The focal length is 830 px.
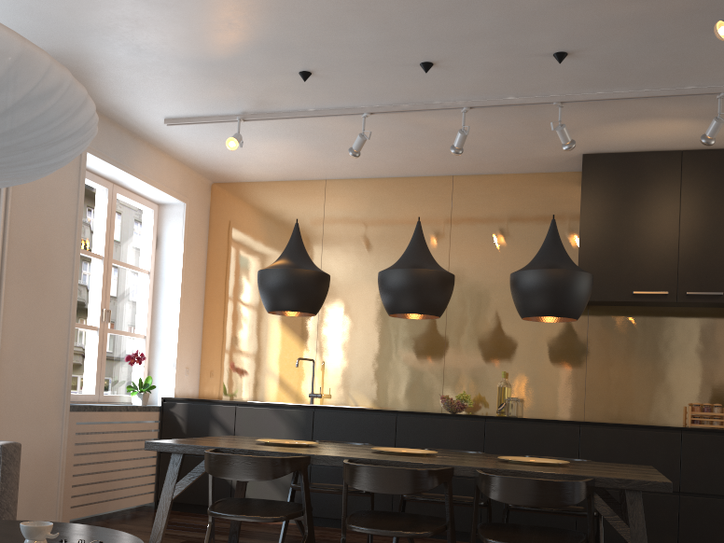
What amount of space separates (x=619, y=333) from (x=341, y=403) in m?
2.22

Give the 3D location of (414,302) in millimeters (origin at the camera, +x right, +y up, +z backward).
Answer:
(271, -164, -4289)

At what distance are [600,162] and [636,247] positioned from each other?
0.66m

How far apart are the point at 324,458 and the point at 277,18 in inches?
84.8

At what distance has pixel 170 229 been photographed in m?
6.85

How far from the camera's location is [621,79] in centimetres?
477

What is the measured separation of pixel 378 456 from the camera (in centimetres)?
397

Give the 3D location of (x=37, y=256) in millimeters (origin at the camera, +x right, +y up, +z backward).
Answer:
(-1979, 96, -4975)

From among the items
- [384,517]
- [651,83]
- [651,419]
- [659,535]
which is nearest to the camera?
[384,517]

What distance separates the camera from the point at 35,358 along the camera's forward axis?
4929mm

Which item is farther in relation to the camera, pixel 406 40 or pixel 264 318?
pixel 264 318

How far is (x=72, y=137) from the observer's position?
2049 millimetres

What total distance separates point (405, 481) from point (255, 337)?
12.2 feet

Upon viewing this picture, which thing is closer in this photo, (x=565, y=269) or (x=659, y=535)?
(x=565, y=269)

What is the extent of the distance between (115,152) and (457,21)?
2.79m

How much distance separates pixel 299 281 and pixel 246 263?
276cm

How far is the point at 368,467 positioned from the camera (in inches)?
138

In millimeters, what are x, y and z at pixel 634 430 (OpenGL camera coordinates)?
(1797, -1051, -5465)

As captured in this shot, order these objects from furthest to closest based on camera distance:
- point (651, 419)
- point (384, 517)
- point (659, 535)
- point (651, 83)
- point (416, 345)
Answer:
point (416, 345) → point (651, 419) → point (659, 535) → point (651, 83) → point (384, 517)

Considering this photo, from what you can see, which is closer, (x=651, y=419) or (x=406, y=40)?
(x=406, y=40)

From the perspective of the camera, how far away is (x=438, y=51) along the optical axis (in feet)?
14.7

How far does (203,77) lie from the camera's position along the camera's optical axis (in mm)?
4956

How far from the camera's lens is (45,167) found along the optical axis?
2169mm
